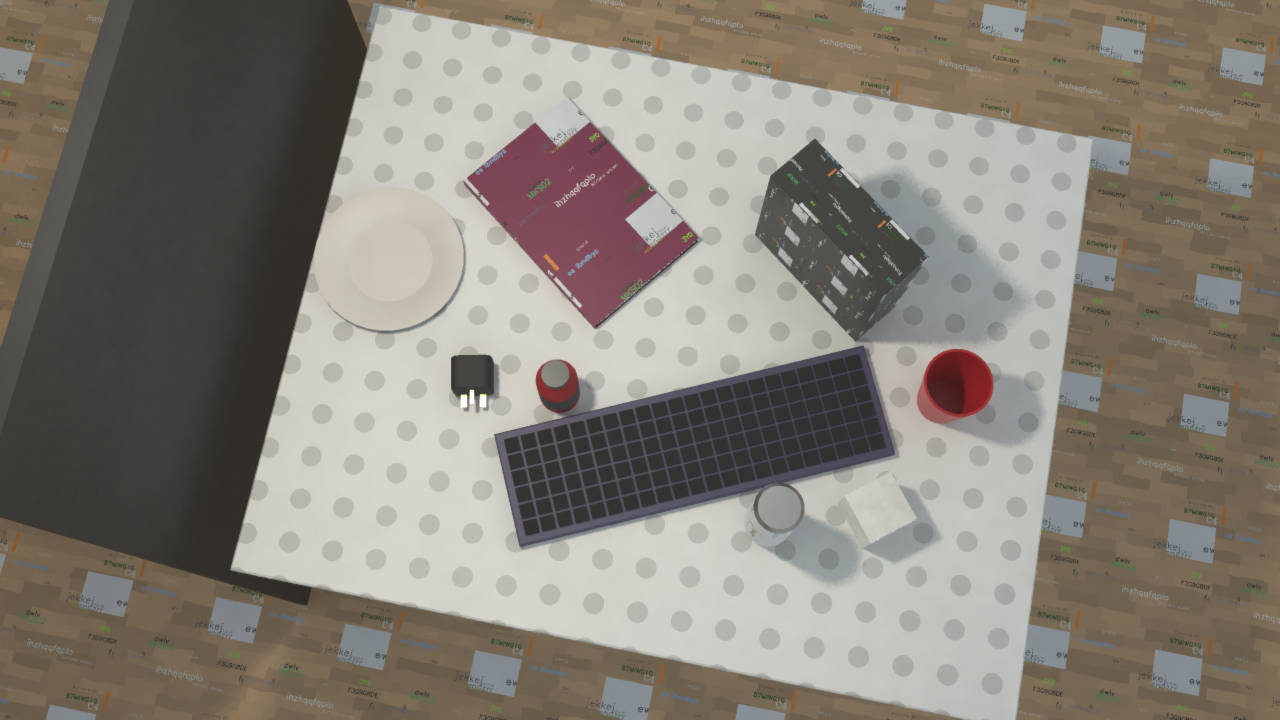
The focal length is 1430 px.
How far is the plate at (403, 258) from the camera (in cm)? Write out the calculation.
True size: about 17.3 cm
Edges: (314, 258), (463, 258)
Size in the image = 463 - 314 = 149 px
Distance from the camera = focal length * true size / size in the image = 1430 * 17.3 / 149 = 166.0 cm
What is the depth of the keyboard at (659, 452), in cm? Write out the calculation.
True size: about 43.3 cm
Edges: (507, 490), (878, 399)
Size in the image = sqrt((878 - 507)^2 + (490 - 399)^2) = 382 px
Distance from the camera = focal length * true size / size in the image = 1430 * 43.3 / 382 = 162.1 cm
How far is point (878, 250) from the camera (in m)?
1.47
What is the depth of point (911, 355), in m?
1.65
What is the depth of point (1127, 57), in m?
2.40
